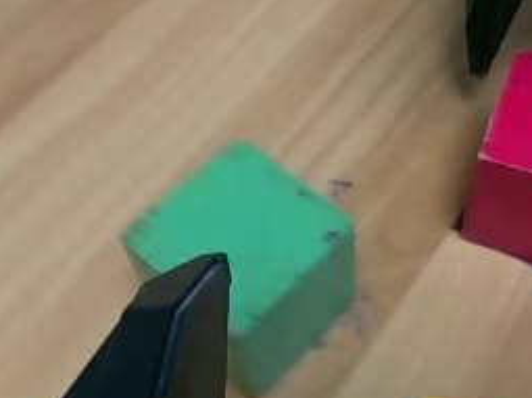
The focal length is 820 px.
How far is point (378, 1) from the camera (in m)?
0.292
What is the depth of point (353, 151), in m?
0.257
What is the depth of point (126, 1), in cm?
29.2
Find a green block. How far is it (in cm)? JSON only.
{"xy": [288, 240], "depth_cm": 19.2}
